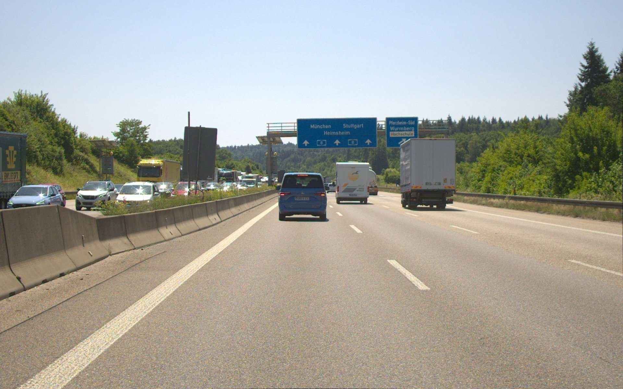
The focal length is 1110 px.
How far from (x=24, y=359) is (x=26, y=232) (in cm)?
677

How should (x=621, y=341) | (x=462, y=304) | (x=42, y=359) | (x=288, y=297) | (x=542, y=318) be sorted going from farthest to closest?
(x=288, y=297), (x=462, y=304), (x=542, y=318), (x=621, y=341), (x=42, y=359)

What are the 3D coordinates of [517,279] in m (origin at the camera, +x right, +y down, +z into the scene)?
(3.32, 1.41, 17.76)

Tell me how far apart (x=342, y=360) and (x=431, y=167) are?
52.0m

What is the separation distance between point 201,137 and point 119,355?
33.2 metres

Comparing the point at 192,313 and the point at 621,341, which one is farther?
the point at 192,313

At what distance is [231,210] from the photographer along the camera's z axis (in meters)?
43.4

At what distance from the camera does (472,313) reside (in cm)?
1312

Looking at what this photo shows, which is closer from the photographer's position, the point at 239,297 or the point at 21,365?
the point at 21,365

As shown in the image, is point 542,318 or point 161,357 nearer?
point 161,357

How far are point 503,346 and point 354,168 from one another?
67945 mm

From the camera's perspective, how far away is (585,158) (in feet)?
229

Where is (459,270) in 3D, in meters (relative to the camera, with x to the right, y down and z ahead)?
(2.63, 1.40, 19.41)

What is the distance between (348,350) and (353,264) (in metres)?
10.5

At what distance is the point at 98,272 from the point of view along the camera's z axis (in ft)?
62.0

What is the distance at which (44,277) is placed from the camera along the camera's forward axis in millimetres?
16156

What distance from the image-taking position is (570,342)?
1072 cm

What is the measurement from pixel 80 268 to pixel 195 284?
2.73 m

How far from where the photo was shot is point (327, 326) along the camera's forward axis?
11828 mm

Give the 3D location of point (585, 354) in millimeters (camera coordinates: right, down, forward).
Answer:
(2496, 1479, 10064)

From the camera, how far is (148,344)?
10460 mm

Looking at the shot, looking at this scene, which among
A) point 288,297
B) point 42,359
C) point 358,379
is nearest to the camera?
point 358,379

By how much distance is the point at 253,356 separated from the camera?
32.0 ft
